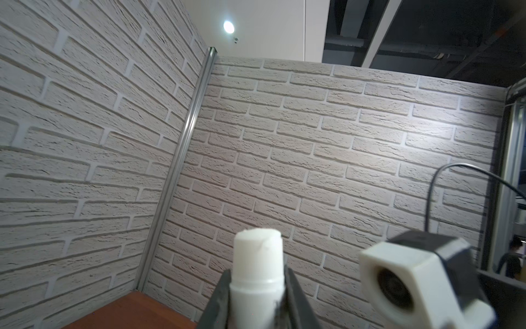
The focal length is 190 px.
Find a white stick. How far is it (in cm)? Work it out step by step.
Location: (257, 273)
Edges: (230, 278), (284, 279)
Apparent size = sqrt((284 - 230)^2 + (279 - 278)^2) = 54 px
Actual size: about 2.3 cm
Depth = focal length * actual size / apparent size = 190 * 2.3 / 54 = 8.1 cm
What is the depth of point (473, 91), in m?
0.570
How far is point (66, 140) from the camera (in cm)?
41.9
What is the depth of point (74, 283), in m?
0.508
